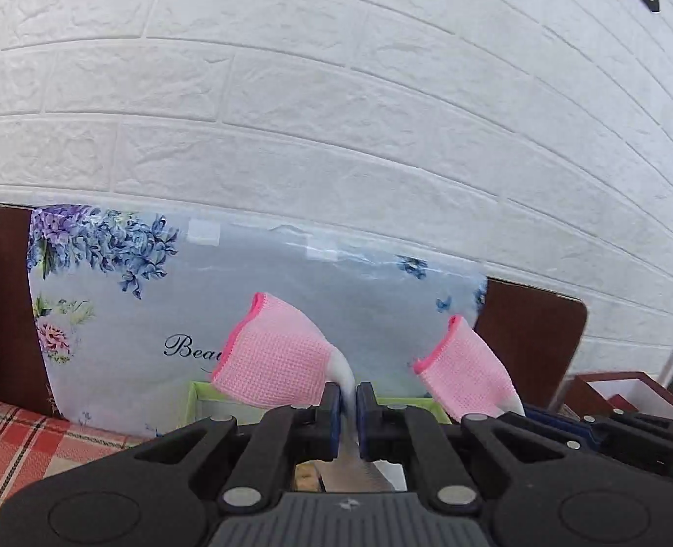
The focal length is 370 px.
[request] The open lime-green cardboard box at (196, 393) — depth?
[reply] 33.8 cm
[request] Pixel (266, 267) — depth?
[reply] 32.0 cm
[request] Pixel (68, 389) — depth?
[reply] 31.5 cm
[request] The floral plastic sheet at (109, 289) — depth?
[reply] 29.3 cm
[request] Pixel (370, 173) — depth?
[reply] 33.4 cm
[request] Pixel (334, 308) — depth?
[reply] 34.4 cm
